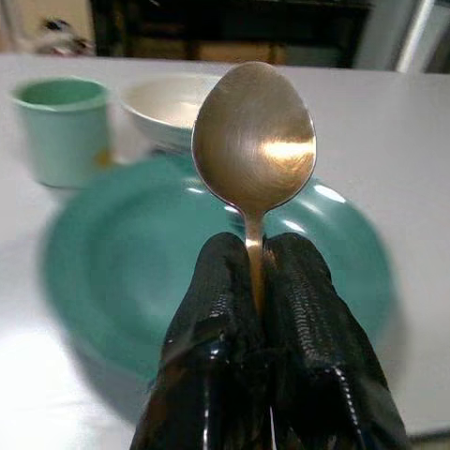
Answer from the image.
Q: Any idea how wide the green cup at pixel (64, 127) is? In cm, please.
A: 6.7
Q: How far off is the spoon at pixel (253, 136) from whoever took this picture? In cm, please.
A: 12.4
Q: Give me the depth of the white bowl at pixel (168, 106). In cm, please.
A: 42.4
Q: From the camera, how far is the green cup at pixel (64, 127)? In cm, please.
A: 30.3
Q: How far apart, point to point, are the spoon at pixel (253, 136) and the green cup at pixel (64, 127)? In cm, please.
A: 23.1
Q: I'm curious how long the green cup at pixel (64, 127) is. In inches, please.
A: 4.1
